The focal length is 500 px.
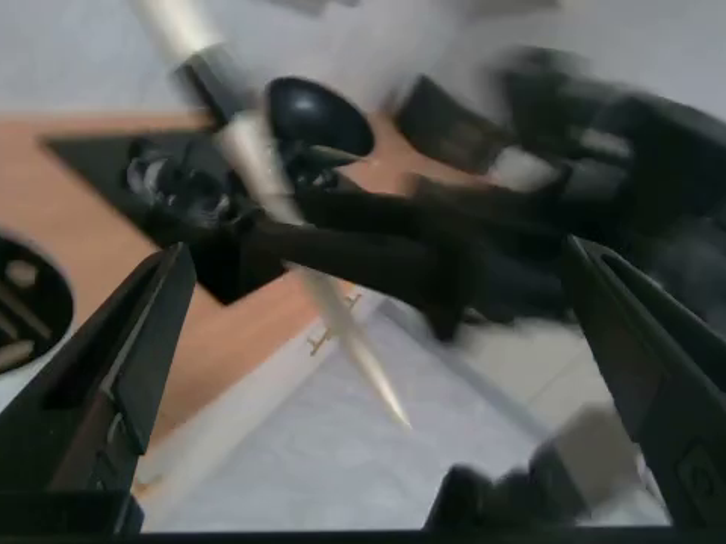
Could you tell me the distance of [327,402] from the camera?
182.3 cm

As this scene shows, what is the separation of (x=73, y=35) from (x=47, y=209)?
1.193 feet

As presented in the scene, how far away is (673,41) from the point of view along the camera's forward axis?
1696 mm

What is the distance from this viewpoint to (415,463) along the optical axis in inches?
72.23

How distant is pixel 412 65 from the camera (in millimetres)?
1965

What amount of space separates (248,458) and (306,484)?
0.205 metres

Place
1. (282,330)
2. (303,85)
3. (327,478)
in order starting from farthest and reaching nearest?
(327,478)
(303,85)
(282,330)

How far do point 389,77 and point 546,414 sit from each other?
1.490 m

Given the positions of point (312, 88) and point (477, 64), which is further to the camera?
point (477, 64)

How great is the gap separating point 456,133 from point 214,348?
50.79 inches

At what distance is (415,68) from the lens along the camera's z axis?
2.007 metres

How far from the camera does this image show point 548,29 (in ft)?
5.989

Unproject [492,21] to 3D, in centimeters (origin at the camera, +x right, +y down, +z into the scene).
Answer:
(49.3, -95.1, 187.8)

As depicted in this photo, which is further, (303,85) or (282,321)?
(303,85)

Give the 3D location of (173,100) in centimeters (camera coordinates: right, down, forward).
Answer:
(-43.1, -39.1, 110.1)

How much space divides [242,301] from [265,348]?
8.5 centimetres

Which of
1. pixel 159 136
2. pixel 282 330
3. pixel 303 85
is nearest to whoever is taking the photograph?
pixel 282 330

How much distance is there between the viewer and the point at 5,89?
2.512 feet

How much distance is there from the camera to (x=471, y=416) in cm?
205.8

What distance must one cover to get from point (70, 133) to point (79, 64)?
0.484 feet

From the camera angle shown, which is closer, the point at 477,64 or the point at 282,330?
the point at 282,330

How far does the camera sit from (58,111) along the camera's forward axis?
84.3cm

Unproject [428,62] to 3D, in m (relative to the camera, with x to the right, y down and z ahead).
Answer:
(0.274, -0.865, 2.036)
